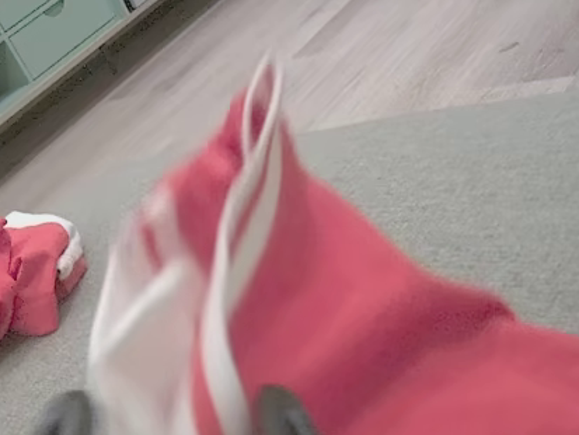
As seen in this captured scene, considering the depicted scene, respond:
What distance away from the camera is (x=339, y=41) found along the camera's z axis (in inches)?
70.19

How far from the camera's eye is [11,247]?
372 millimetres

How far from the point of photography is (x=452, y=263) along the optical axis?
0.862 ft

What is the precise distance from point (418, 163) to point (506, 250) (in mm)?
95

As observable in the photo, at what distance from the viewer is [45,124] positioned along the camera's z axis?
236.0cm

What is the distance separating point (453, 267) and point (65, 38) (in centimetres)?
212.3

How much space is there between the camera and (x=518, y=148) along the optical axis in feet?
1.060

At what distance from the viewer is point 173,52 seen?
92.92 inches

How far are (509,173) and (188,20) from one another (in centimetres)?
247.3

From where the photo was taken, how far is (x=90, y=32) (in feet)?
7.337

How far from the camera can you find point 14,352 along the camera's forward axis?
0.339 metres

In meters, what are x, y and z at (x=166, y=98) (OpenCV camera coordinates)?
(-0.345, -0.325, 1.990)

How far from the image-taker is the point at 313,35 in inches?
74.98

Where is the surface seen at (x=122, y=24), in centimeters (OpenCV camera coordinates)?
(-54.4, -61.8, 233.6)

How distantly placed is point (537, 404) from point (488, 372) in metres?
0.017

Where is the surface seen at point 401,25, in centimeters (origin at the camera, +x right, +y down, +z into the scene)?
(23.5, -40.9, 169.7)
